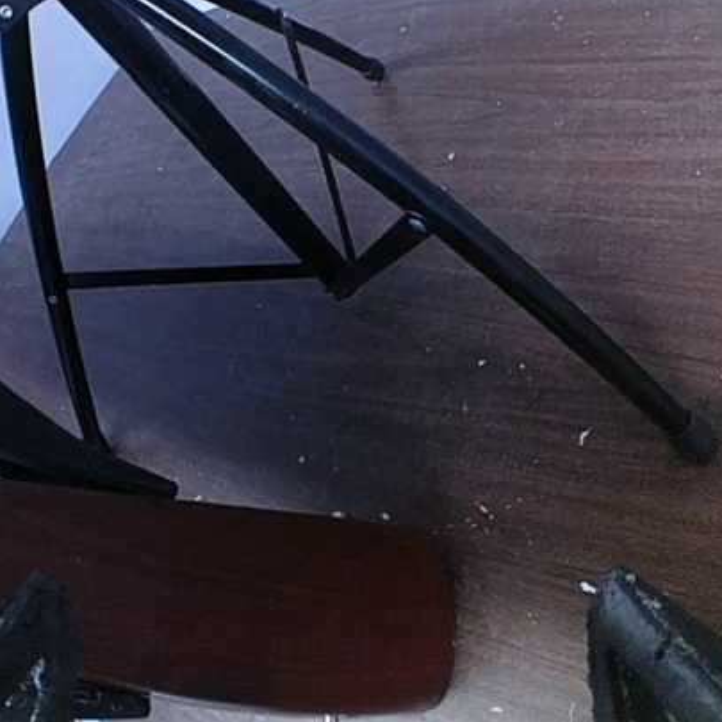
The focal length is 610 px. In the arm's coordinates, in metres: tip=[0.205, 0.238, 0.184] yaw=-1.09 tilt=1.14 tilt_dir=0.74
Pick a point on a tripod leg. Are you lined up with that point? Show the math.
Tripod leg: pixel (16, 38)
Where the gripper would land if lowered vertically: (534, 645)
Gap right in the image ≈ -0.096 m
Gap up in the image ≈ 0.185 m
Image right, in the arm's axes = (cos(yaw), sin(yaw)) = (cos(-1.09), sin(-1.09)) = (0.462, -0.887)
Image up, in the arm's axes = (-sin(yaw), cos(yaw)) = (0.887, 0.462)
Move = gap right × image right + gap up × image up = -0.096 × (0.462, -0.887) + 0.185 × (0.887, 0.462) = (0.120, 0.171) m
Target = tip + move = (0.205, 0.238) + (0.120, 0.171) = (0.325, 0.409) m
Length of the move = √(0.120² + 0.171²) = 0.209 m
Lined up (within 0.02 m)? 0.209 ≥ 0.02, so no
